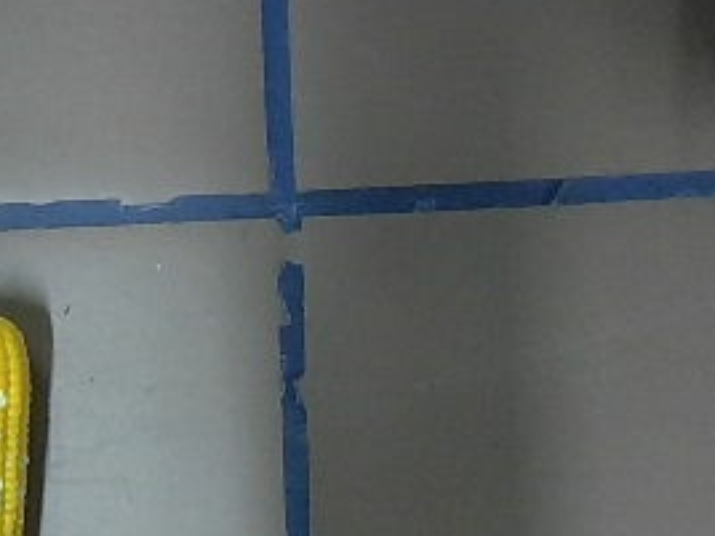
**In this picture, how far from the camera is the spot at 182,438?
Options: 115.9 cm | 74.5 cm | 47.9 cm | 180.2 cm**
47.9 cm

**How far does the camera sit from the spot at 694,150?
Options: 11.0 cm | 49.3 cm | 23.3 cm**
49.3 cm

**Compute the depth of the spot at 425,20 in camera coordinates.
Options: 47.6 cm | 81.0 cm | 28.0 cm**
47.6 cm

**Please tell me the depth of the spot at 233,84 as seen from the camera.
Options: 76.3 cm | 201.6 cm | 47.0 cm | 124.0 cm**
47.0 cm

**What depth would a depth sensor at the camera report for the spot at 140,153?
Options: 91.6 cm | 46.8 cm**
46.8 cm

